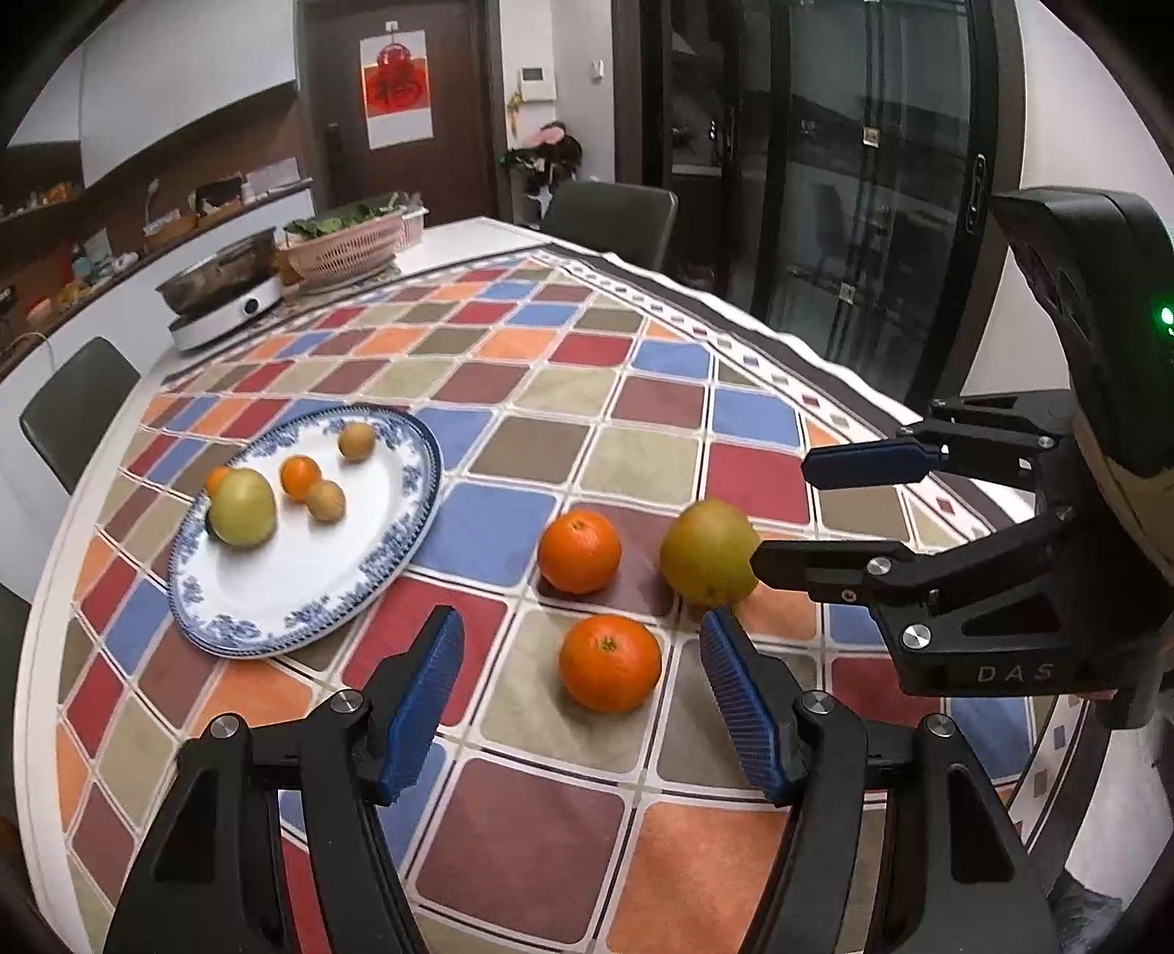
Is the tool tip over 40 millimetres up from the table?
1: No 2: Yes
2
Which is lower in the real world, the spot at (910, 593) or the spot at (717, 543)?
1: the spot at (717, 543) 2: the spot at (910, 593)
1
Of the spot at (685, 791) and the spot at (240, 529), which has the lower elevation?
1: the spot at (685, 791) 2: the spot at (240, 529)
1
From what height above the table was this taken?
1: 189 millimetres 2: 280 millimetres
1
